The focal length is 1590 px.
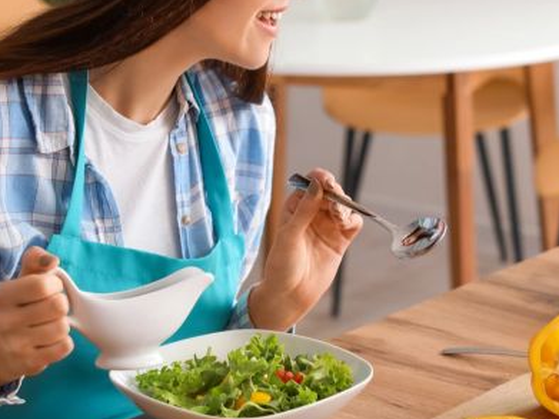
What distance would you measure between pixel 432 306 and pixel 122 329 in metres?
0.47

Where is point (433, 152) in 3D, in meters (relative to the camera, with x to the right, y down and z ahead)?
(0.46, -0.17, 4.71)

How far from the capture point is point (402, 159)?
189 inches

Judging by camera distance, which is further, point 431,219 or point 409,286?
point 409,286

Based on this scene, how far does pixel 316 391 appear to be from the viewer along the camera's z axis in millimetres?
1341

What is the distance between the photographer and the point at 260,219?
185 cm

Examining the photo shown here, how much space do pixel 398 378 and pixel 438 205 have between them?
3.27 m

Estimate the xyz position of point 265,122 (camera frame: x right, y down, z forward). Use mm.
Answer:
(-17, -102, 1857)

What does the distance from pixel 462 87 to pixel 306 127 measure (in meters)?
1.91

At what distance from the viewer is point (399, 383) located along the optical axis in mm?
1496

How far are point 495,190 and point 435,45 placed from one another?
1.18m

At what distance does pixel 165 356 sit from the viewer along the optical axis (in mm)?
1423

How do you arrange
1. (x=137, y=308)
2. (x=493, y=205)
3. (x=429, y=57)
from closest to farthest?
(x=137, y=308) → (x=429, y=57) → (x=493, y=205)

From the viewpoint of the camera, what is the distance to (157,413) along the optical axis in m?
1.31

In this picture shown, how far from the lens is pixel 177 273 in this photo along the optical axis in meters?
1.41

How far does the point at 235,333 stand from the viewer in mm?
1465

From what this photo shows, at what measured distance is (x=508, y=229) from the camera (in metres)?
4.60

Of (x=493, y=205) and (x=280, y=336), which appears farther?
(x=493, y=205)

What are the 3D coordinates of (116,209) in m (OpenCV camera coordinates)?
(-0.17, 0.00, 1.66)

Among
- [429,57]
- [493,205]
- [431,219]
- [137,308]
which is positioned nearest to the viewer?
[137,308]

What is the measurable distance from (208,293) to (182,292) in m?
0.35

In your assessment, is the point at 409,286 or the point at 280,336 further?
the point at 409,286

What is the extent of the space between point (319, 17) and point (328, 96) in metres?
0.50
